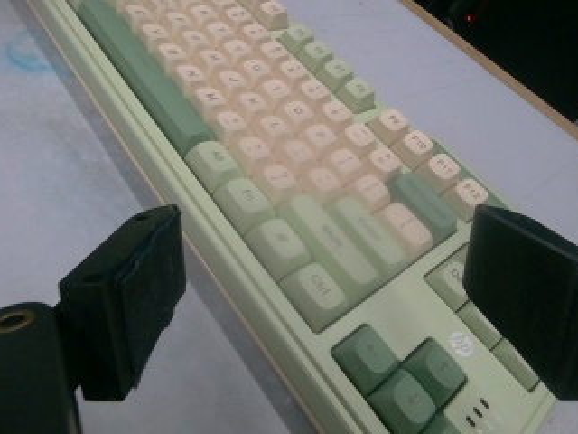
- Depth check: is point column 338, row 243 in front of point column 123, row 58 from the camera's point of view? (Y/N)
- Y
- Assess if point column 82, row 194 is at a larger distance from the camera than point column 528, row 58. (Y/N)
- N
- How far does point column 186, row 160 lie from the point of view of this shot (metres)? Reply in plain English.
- 0.172 m or so.
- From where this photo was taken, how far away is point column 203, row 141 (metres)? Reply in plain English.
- Looks like 0.177 m.
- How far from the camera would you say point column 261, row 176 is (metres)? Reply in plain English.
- The camera is 0.169 m from point column 261, row 176.
